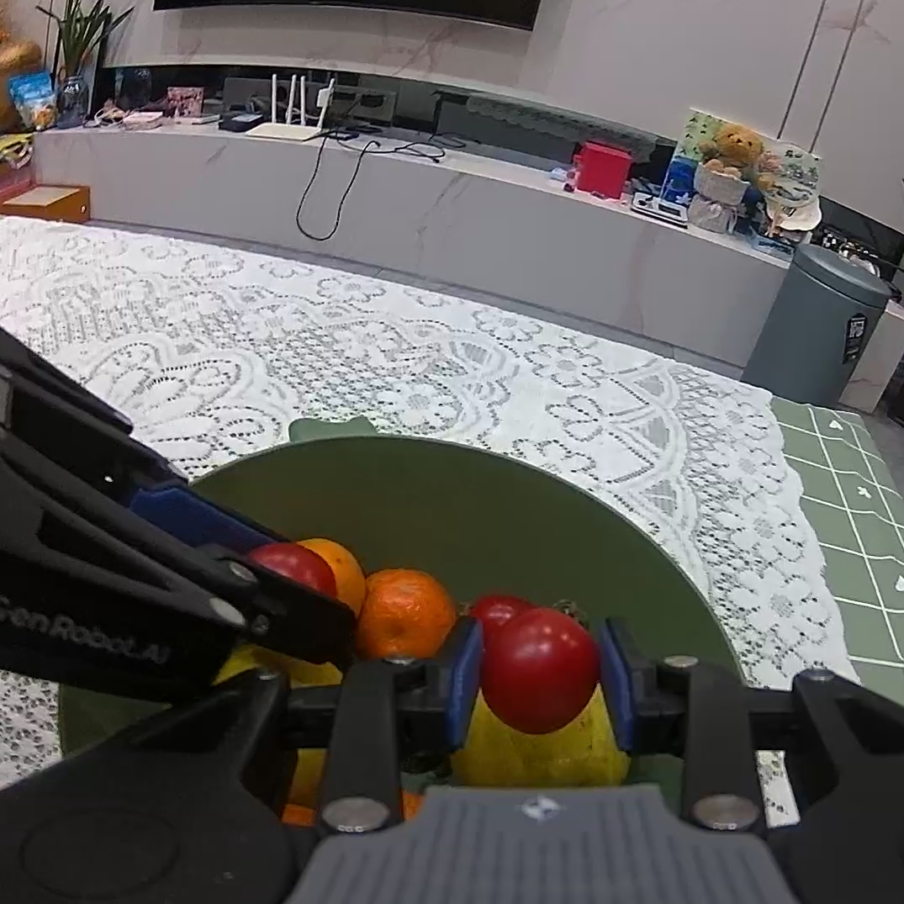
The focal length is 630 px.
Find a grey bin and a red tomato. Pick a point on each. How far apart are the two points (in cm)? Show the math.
Grey bin: at (829, 305), depth ≈ 124.5 cm
Red tomato: at (540, 666), depth ≈ 13.7 cm
Offset across the image ≈ 76.5 cm
Depth offset = 124.5 - 13.7 = 110.8 cm
Distance = √(offset across the image² + depth offset²) = √(76.5² + 110.8²) = 134.6 cm
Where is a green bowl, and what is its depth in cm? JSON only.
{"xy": [474, 518], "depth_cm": 24.3}
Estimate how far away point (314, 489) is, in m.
0.223
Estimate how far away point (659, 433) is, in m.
0.439
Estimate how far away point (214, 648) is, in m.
0.094
